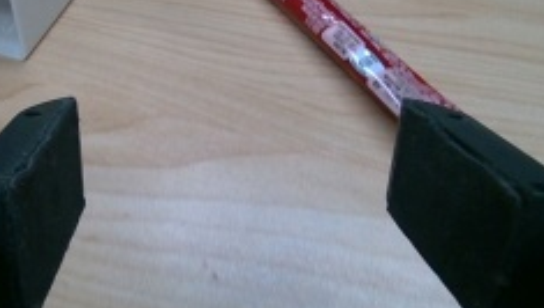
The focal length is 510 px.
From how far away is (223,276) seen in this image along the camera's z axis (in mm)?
157

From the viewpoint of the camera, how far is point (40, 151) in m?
0.07

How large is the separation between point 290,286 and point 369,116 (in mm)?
74

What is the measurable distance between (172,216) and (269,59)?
0.08m

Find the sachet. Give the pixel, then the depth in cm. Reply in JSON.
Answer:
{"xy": [332, 22], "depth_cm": 20.9}

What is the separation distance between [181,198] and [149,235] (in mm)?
17

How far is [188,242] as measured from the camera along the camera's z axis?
0.16 metres

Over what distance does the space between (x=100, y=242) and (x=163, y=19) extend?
0.11m

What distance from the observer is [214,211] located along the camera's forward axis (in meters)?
0.17

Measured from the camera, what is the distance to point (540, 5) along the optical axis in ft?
0.79

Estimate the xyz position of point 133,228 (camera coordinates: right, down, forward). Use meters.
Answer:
(-0.046, 0.025, 0.164)

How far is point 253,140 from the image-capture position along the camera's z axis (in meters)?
0.19

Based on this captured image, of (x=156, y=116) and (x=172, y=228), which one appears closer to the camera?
(x=172, y=228)

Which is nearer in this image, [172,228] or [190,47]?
[172,228]

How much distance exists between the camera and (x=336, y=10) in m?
0.21

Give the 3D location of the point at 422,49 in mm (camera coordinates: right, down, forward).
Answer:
(62, -44, 221)

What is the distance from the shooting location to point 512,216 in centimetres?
7.4

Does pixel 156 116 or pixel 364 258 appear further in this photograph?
pixel 156 116
